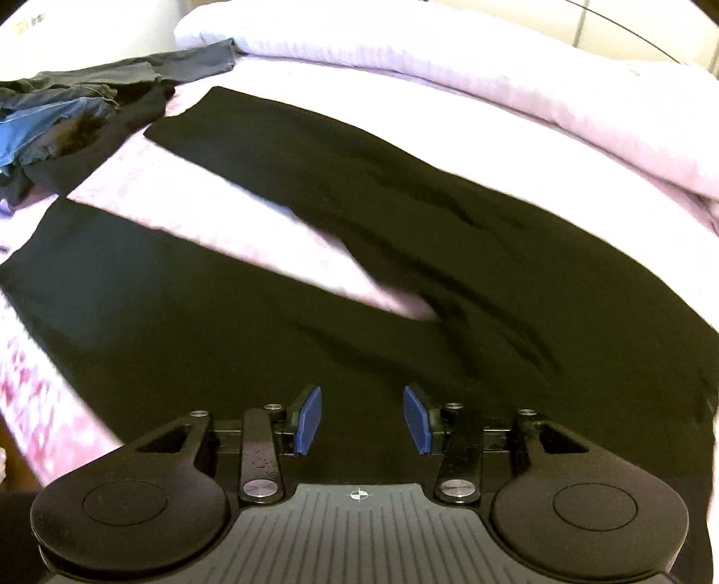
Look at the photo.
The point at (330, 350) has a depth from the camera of 10.5 inches.
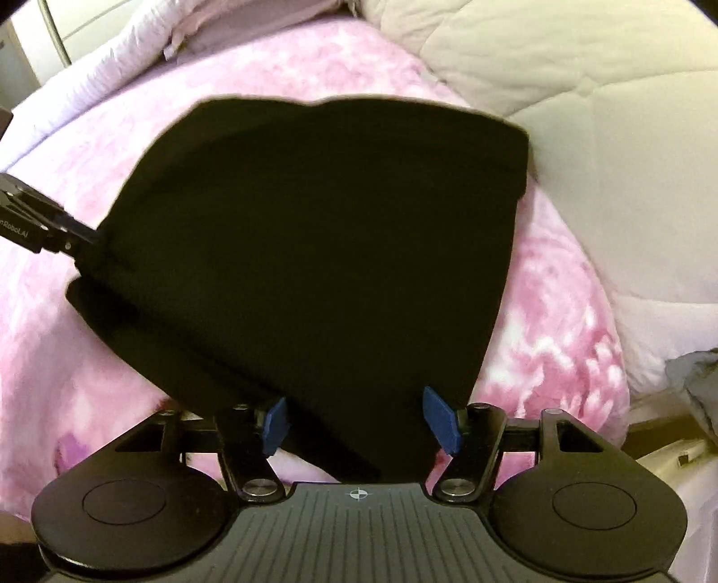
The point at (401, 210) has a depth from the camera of 7.3 inches.
